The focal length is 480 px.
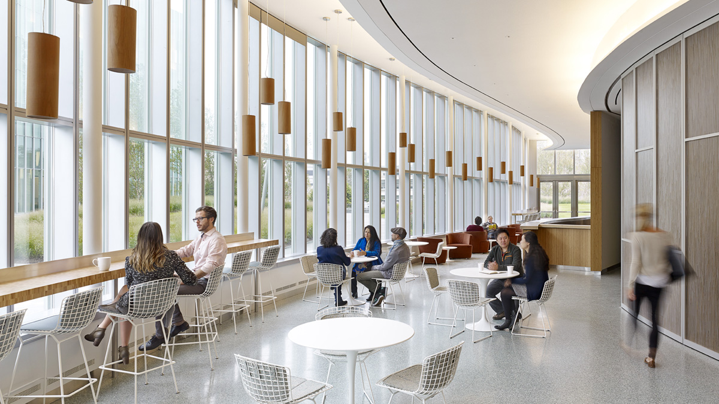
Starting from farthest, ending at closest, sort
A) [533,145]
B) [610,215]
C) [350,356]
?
[533,145] → [610,215] → [350,356]

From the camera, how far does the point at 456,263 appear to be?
12867 mm

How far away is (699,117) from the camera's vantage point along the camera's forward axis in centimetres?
504

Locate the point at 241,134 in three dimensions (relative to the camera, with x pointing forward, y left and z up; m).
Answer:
(6.38, 1.56, 0.90)

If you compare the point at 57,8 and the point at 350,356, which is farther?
the point at 57,8

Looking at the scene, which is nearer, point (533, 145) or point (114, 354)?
point (114, 354)

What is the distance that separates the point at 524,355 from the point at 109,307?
4.07 meters

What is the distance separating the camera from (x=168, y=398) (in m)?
3.95

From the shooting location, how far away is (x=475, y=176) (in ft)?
58.3

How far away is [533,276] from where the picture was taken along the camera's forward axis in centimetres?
579

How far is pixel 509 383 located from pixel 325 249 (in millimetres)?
3450

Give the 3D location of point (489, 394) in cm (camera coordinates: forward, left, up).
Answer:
(402, -109, -161)

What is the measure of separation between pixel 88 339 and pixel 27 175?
1725 millimetres

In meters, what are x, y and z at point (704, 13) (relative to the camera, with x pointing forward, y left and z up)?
(4.66, -3.34, 1.83)

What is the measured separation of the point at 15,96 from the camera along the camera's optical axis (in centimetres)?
429

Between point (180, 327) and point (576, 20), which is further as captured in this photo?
point (576, 20)

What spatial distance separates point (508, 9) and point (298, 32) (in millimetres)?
4434

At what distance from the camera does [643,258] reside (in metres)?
4.72

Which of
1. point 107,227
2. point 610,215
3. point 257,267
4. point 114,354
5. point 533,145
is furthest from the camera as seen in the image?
point 533,145

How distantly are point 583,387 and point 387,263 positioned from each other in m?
3.35

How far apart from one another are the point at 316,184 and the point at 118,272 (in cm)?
554

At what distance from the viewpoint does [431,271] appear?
619 cm

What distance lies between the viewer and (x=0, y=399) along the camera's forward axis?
3.12 metres
